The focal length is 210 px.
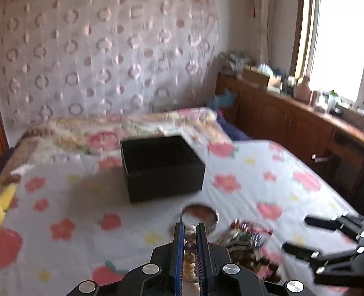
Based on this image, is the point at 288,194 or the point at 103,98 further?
the point at 103,98

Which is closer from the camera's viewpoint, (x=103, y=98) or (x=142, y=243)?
(x=142, y=243)

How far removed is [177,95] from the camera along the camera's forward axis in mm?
2245

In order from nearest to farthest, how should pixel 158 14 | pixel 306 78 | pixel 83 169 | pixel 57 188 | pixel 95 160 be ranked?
pixel 57 188
pixel 83 169
pixel 95 160
pixel 306 78
pixel 158 14

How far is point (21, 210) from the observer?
0.894 ft

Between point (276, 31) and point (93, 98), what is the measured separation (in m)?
2.071

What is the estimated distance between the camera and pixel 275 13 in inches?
69.53

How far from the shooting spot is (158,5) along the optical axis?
5.607 feet

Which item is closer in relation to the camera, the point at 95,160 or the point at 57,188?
the point at 57,188

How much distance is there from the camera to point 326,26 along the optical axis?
1389mm

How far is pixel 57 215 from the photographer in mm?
279

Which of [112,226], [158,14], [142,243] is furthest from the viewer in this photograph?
[158,14]

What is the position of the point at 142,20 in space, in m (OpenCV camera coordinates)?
(-0.395, -1.284, 1.744)

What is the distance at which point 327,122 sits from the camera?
3.785ft

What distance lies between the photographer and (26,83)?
5.039 feet

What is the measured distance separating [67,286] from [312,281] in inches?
12.74

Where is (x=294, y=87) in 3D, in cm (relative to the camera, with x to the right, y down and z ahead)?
(104.3, -60.5, 168.4)

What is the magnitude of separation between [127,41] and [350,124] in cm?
211.0

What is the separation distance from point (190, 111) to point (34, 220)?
1377 millimetres

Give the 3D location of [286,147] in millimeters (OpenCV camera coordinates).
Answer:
(853, -30, 1529)

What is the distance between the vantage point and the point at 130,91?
81.00 inches

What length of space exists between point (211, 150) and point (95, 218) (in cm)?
31.7

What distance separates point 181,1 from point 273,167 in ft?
6.798
